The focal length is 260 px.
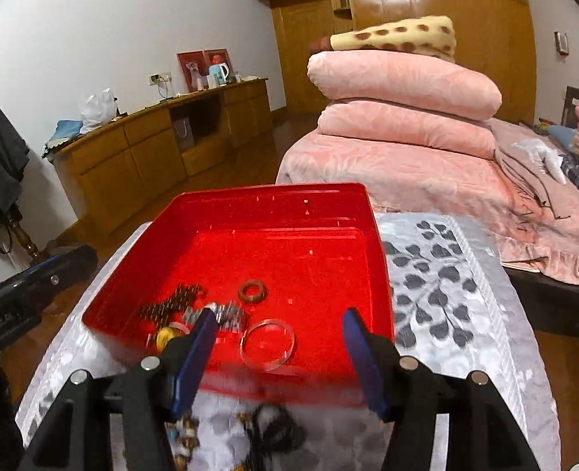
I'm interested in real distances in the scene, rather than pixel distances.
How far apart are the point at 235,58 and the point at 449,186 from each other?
9.727 ft

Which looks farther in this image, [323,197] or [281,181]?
[281,181]

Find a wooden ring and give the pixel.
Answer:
(252, 291)

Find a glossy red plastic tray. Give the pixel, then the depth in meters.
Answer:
[237,235], 0.354 meters

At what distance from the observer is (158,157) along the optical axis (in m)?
1.522

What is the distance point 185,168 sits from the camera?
1762mm

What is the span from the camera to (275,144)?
232.5 centimetres

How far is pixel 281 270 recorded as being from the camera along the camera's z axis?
0.956ft

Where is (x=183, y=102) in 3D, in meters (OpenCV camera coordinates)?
(-0.749, -0.974, 1.584)

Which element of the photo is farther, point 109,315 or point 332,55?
point 332,55

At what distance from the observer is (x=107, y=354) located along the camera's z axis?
0.205 meters

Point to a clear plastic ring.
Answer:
(267, 345)

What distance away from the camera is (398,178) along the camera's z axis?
0.614m

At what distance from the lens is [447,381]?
0.215ft

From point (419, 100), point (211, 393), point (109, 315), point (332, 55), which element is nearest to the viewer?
point (211, 393)

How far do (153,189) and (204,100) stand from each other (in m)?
0.979

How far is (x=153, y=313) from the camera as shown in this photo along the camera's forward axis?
0.242 meters

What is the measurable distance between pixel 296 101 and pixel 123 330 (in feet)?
13.200

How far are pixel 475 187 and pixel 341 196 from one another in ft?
1.624

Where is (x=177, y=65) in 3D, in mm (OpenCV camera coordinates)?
(-1023, -1611, 1883)
